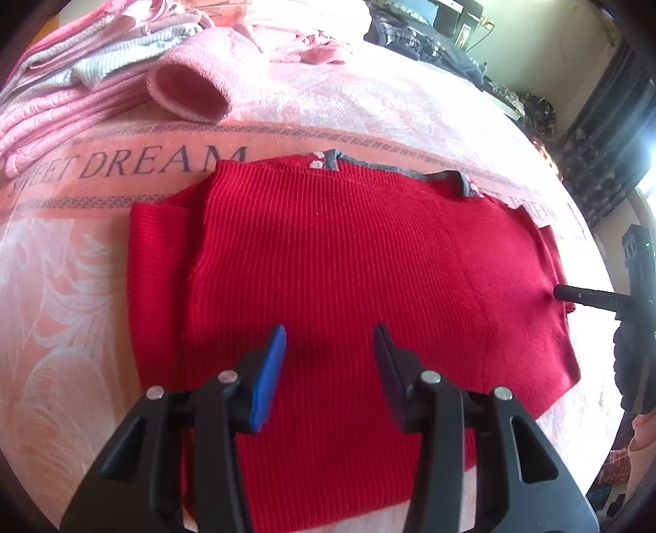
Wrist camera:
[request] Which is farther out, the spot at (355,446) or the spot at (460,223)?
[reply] the spot at (460,223)
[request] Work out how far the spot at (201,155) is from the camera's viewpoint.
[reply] 205 mm
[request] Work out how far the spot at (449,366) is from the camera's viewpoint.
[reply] 153 mm
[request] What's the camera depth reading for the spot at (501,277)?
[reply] 204 mm
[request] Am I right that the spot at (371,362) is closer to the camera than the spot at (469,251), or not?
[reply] yes
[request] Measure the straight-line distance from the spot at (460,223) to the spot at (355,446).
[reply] 216 mm
